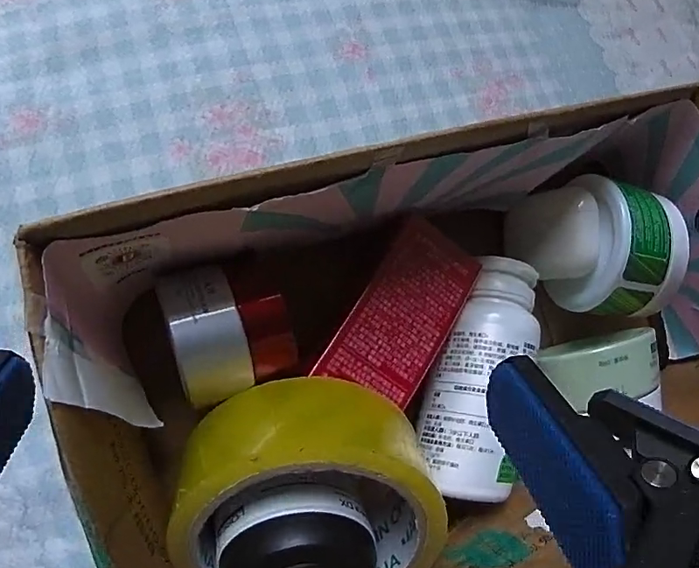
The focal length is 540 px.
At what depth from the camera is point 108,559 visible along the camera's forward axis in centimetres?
11.3

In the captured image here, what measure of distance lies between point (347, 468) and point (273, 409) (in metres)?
0.03

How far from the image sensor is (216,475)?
150mm

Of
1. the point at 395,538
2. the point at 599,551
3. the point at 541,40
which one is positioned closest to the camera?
the point at 599,551

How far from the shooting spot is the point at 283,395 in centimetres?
17.8

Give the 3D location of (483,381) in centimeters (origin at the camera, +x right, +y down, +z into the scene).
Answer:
(5.5, 4.0, 21.5)

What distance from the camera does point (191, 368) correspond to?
0.17 metres

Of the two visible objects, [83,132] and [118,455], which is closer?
[118,455]

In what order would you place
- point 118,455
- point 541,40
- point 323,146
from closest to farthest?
point 118,455, point 323,146, point 541,40

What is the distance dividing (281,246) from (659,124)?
0.22 meters

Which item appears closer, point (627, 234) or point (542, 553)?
point (542, 553)

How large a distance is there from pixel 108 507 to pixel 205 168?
159mm

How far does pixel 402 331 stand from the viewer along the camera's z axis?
21.0 cm

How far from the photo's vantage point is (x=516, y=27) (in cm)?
31.3

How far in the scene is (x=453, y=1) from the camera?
0.30 m

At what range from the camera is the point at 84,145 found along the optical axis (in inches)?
8.55

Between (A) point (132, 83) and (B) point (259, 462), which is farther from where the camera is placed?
(A) point (132, 83)

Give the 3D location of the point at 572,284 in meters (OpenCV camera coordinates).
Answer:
(0.111, 0.003, 0.252)

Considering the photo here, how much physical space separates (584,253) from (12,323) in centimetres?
25.7

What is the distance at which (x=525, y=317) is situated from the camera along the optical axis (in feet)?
0.75

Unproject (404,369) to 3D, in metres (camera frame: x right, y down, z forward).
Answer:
(0.022, 0.033, 0.208)

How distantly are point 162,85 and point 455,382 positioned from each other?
190mm

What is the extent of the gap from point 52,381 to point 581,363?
0.20 metres
